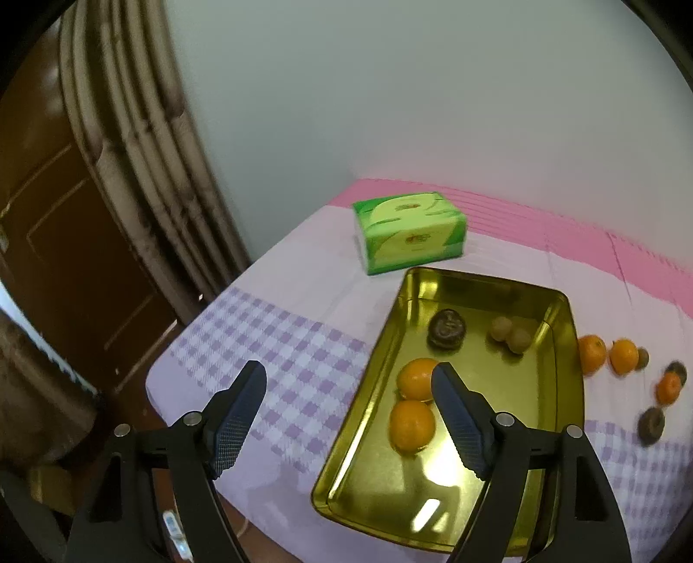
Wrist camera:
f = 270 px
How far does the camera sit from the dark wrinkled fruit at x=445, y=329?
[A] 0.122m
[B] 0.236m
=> B
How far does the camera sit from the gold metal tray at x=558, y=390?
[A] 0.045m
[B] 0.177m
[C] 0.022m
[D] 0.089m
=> B
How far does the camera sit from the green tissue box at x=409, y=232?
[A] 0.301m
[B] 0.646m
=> A
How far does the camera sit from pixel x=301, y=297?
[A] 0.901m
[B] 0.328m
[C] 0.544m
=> B
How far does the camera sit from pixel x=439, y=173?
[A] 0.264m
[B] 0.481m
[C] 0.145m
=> B
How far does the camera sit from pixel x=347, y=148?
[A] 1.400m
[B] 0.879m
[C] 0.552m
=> C
